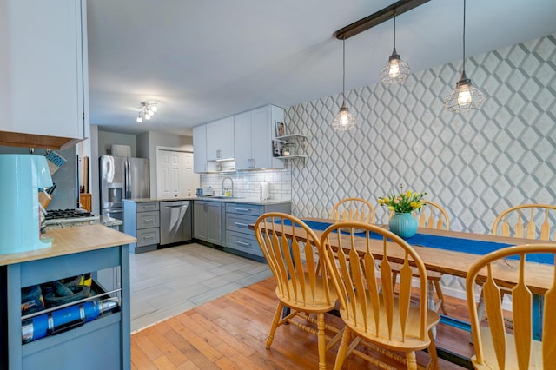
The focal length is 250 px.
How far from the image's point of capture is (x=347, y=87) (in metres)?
3.14

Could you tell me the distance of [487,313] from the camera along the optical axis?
86cm

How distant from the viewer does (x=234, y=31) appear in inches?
77.2

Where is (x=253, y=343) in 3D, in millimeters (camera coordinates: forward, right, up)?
(1799, -180, -1150)

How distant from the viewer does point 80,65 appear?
4.57 ft

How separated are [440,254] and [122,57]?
9.76 ft

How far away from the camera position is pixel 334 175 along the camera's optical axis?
3393 millimetres

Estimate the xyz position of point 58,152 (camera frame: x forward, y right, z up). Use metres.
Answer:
(2.22, -1.96, 0.29)

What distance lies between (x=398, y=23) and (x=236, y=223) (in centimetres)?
312

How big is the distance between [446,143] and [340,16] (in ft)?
5.58

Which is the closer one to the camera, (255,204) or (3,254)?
(3,254)

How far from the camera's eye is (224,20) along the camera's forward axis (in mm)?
1826

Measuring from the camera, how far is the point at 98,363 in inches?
48.2

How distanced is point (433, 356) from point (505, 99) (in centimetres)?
231

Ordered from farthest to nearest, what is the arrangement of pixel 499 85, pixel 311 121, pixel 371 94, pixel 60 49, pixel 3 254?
pixel 311 121, pixel 371 94, pixel 499 85, pixel 60 49, pixel 3 254

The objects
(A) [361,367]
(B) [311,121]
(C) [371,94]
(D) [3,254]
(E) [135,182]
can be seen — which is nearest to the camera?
(D) [3,254]

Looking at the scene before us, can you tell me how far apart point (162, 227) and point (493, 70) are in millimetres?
4874

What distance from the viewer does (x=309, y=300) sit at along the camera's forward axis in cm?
151

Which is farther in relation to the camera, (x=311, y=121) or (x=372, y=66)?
(x=311, y=121)

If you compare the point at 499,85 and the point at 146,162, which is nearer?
the point at 499,85

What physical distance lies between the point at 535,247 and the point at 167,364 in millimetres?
1963

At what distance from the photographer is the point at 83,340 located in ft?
3.88

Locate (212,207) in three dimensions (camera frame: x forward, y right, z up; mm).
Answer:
(4340, -1148, -388)
